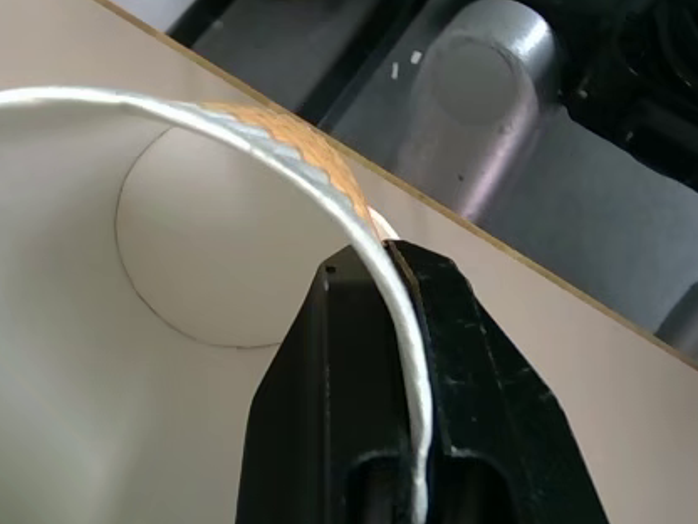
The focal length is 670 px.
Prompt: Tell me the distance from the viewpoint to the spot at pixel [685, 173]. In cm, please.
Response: 38.0 cm

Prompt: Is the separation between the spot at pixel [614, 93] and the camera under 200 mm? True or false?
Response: False

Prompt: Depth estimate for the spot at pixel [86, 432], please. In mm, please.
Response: 120 mm

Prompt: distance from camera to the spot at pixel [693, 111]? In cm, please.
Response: 35.0 cm

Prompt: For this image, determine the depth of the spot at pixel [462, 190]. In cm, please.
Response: 47.3 cm

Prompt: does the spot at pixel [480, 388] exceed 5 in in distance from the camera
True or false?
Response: False

